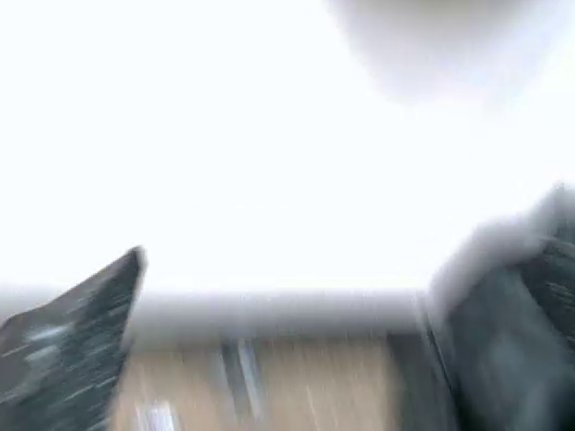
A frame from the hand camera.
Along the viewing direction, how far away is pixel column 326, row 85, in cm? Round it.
Roughly 50 cm from the viewpoint.

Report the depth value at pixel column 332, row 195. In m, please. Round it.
Looks like 0.55 m.

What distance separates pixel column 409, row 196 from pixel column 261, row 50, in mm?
About 196 mm apart.

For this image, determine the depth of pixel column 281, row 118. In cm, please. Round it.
Estimated at 51 cm.

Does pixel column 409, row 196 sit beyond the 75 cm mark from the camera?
no

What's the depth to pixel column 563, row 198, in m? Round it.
It's roughly 0.57 m from the lens.

